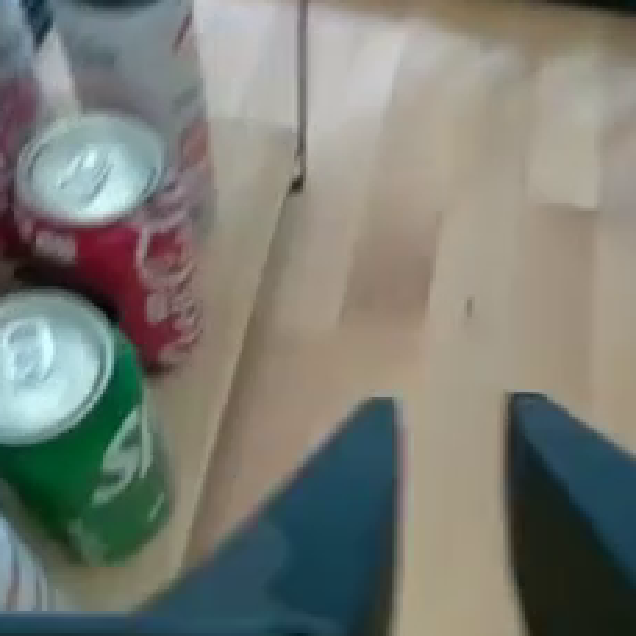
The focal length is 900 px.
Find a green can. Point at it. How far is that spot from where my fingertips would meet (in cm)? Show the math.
Where the fingertips would meet: at (438, 433), depth ≈ 11.0 cm
Green can: at (43, 379), depth ≈ 29.4 cm
Forward = object depth − fingertip depth = 29.4 − 11.0 = 18.4 cm
Right of the fingertips ≈ -11.2 cm
Down from the fingertips ≈ 1.5 cm
Straight-line distance = √(forward² + right² + down²) = √(18.4² + (-11.2)² + 1.5²) = 21.6 cm
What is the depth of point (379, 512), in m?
0.07
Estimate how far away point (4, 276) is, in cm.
37.2
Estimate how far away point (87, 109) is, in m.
0.40
